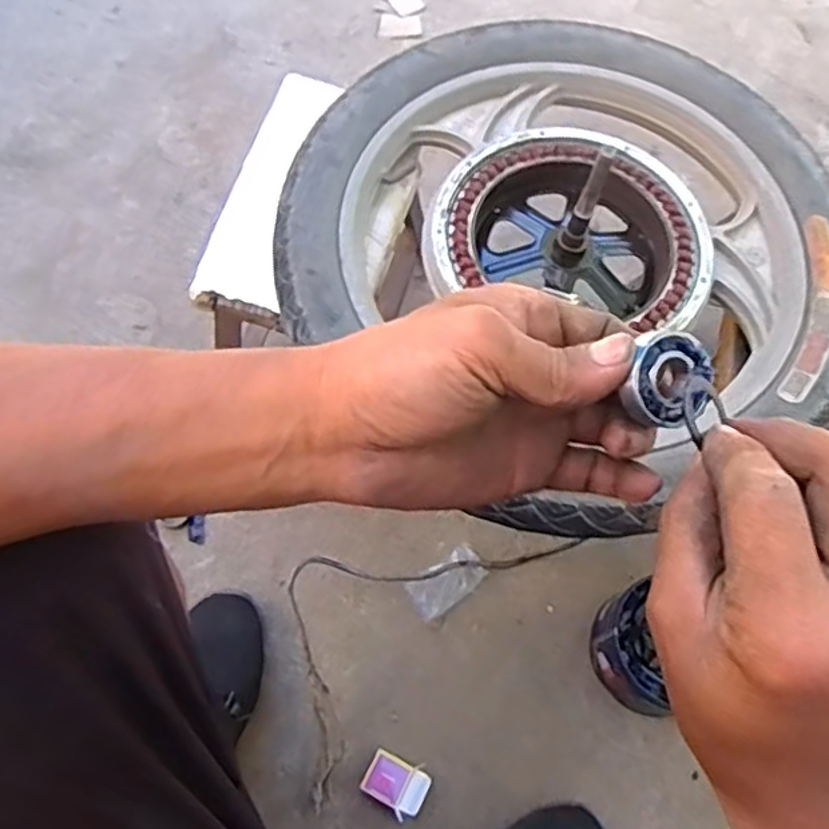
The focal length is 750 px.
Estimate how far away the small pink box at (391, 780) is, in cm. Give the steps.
Opposite edges: (365, 772), (424, 802)
True size ≈ 6.3 cm
Size in the image = sqrt((424 - 365)^2 + (802 - 772)^2) = 66 px
Distance = focal length * true size / size in the image = 750 * 6.3 / 66 = 71.6 cm
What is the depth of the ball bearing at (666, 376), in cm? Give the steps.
Opposite edges: (666, 331), (666, 429)
True size ≈ 3.4 cm
Size in the image = 429 - 331 = 98 px
Distance = focal length * true size / size in the image = 750 * 3.4 / 98 = 26.0 cm
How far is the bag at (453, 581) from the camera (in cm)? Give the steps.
Opposite edges: (413, 606), (479, 558)
True size ≈ 8.6 cm
Size in the image = sqrt((479 - 413)^2 + (606 - 558)^2) = 82 px
Distance = focal length * true size / size in the image = 750 * 8.6 / 82 = 78.7 cm
